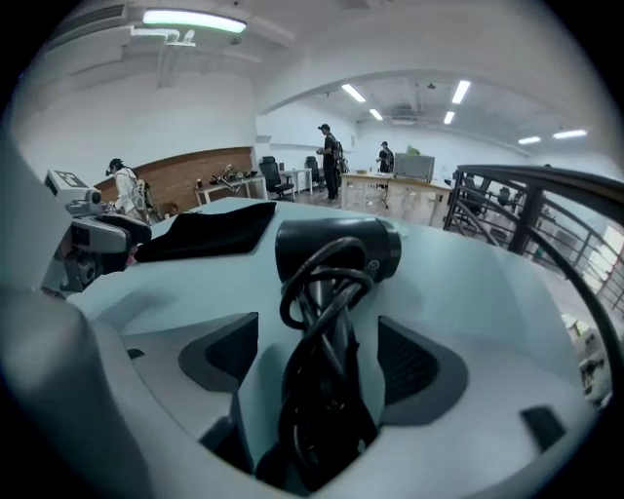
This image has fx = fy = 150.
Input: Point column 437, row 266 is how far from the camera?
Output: Maybe 17.9 centimeters.
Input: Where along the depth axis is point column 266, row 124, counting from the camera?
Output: 281.6 centimeters or so.
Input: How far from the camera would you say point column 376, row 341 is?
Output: Somewhere near 10.7 centimeters.
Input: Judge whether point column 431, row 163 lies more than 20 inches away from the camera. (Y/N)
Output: Y
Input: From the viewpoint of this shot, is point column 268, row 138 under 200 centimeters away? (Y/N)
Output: N
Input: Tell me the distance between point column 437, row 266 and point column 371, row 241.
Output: Straight line: 13.5 centimeters.
